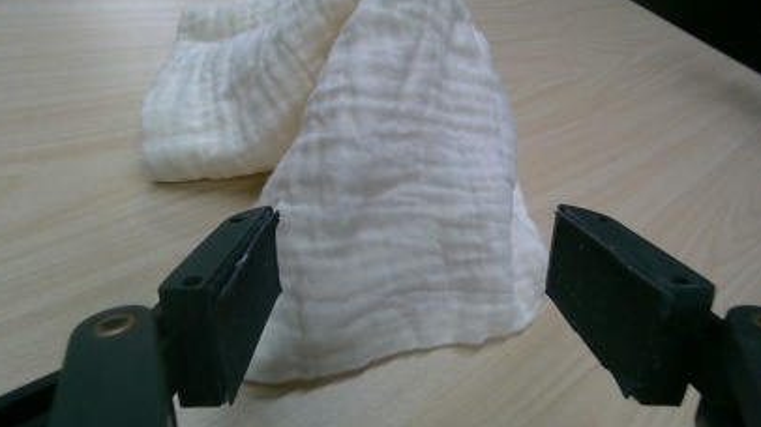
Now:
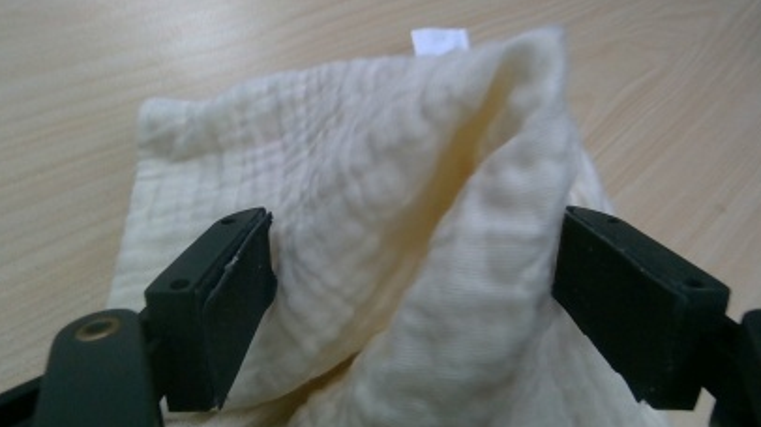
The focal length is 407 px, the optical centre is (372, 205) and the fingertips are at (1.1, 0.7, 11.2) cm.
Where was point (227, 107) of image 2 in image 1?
[244, 5]
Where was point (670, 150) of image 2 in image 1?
[579, 121]
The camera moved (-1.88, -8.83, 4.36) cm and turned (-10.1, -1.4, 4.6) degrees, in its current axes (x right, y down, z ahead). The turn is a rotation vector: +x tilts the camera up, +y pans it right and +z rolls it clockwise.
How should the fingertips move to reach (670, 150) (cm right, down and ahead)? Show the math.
Same point in image 1: (579, 121)
Lens distortion: small
Corrected for the turn = (579, 121) rotated by (10.1, 1.4, -4.6) degrees = (593, 22)
Shift in y = 22 - 150 = -128 px
Pixels from centre = 22 - 205 = -183 px
Depth = (focal length · move down - pixels from centre · move ahead) / shift = (407 · (-8.83) - (-183) · 4.36) / (-128) = (-3593.81 - (-797.88)) / (-128) = -2795.93 / (-128) = 21.8 cm
Right of the camera = (x - centre x) · depth / focal length = (670 - 372) · 21.8 / 407 = 16.0 cm
Down from the camera = (y - centre y) · depth / focal length = (150 - 205) · 21.8 / 407 = -2.9 cm
From the fingertips = (right, down, depth) - fingertips = (16.0, -2.9, 21.8) - (1.1, 0.7, 11.2) = (14.9, -3.6, 10.6) cm
Between the fingers? no
